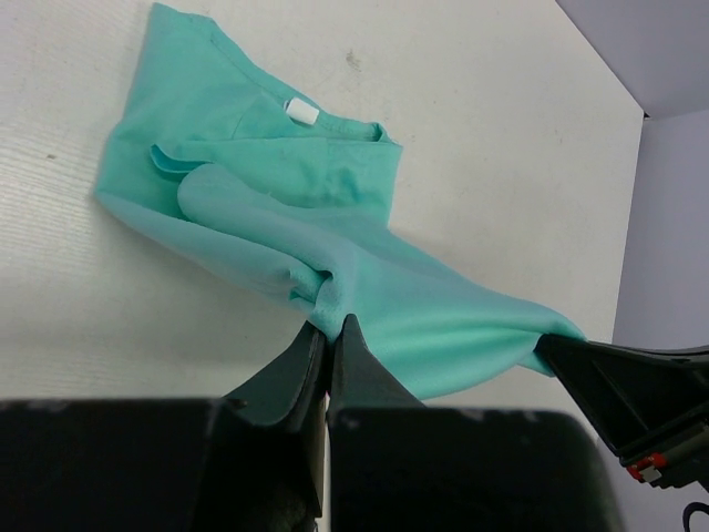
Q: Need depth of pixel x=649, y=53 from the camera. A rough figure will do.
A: 26 inches
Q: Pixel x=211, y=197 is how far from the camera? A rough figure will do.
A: 10 inches
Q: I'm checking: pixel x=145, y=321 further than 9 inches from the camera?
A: yes
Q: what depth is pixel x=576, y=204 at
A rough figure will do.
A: 25 inches
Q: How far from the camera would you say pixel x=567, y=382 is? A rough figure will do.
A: 11 inches
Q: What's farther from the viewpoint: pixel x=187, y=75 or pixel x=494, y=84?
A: pixel x=494, y=84
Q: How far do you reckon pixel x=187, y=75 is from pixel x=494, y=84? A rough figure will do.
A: 14 inches
